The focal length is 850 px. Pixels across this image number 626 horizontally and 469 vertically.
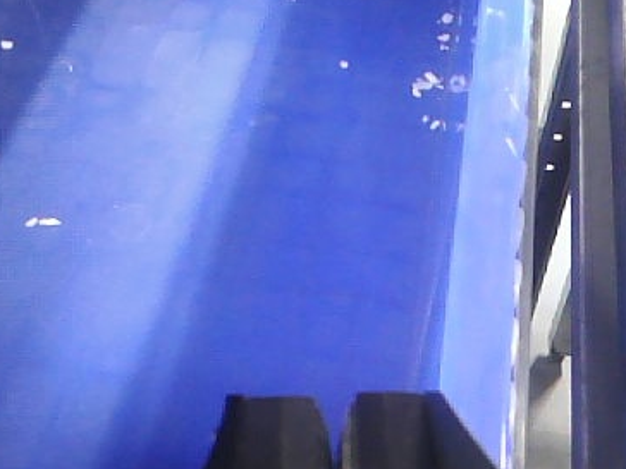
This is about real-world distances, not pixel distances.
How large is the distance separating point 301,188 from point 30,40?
21.2 centimetres

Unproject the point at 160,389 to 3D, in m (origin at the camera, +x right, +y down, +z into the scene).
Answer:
(-0.070, 0.072, 0.397)

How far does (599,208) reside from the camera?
1.599ft

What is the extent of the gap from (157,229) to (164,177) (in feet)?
0.120

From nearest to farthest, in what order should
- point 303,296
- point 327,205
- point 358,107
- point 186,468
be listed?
1. point 186,468
2. point 303,296
3. point 327,205
4. point 358,107

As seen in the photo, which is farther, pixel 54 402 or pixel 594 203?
pixel 594 203

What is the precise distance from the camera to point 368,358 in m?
0.407

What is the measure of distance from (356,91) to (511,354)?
0.324 metres

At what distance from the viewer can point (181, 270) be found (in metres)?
0.438

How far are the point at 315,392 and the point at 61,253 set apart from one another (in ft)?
0.505

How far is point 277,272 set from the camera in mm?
437

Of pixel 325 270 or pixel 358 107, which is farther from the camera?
pixel 358 107

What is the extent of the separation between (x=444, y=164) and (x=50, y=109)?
234 mm

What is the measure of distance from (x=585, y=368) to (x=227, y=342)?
0.590ft

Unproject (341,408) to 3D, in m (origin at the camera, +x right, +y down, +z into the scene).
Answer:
(0.013, 0.080, 0.392)

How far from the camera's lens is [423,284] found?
43.2 centimetres

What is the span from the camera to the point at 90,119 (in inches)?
19.85

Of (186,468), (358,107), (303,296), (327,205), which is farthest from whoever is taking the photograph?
(358,107)

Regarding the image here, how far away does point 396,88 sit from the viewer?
0.518 meters

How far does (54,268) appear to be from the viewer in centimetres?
43.9

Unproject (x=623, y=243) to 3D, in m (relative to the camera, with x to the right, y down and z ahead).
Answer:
(0.166, 0.005, 0.453)

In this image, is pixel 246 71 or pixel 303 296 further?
pixel 246 71

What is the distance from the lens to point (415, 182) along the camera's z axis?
0.472 metres
